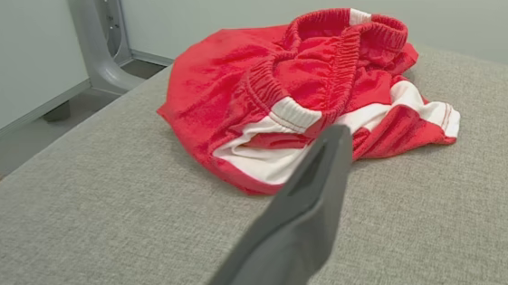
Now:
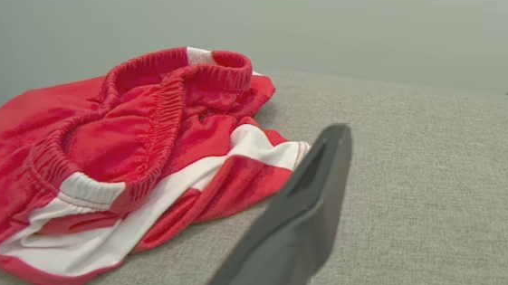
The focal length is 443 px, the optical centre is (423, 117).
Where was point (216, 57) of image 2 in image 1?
[377, 20]
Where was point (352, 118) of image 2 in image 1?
[481, 92]
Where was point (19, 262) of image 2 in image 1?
[231, 165]
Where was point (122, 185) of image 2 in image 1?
[319, 114]
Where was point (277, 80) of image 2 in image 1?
[417, 49]
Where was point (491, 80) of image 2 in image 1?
out of view
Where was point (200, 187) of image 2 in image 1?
[370, 128]
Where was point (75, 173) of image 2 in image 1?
[286, 97]
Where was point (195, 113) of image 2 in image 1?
[362, 65]
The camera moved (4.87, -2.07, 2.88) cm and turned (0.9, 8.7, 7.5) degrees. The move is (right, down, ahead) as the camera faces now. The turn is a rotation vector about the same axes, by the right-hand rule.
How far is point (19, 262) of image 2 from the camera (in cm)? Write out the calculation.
In image 1: (231, 165)
Lens distortion: too large to triangulate
Depth by eye ≈ 19.5 cm
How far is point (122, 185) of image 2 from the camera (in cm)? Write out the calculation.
In image 1: (319, 114)
Lens distortion: small
Corrected for the turn = (319, 114) rotated by (-0.9, -8.7, -7.5) degrees = (246, 140)
Disparity in x = 246 - 122 = 124 px
Pixels from centre = 246 - 423 = -177 px
Depth = (focal length × move right - pixels from centre × move ahead) / disparity = (443 × 4.87 - (-177) × 2.88) / 124 = (2157.41 - (-509.76)) / 124 = 2667.17 / 124 = 21.5 cm
